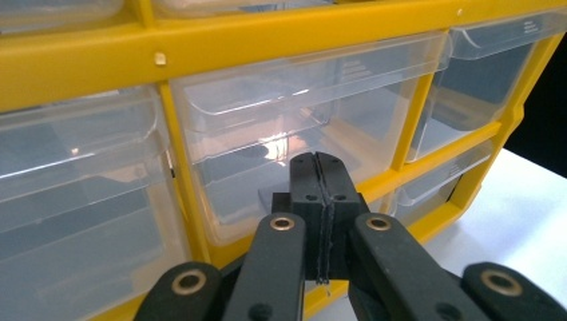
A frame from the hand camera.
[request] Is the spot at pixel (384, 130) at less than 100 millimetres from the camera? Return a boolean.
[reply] false
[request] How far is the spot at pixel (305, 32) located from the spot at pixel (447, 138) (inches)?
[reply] Roughly 6.0 inches.
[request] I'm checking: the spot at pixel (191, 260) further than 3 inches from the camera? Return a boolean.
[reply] true
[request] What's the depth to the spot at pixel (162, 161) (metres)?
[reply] Depth: 0.090 metres.
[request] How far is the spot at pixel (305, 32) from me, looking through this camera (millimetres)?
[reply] The depth is 88 millimetres.
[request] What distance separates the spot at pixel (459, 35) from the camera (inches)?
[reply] The depth is 5.0 inches.
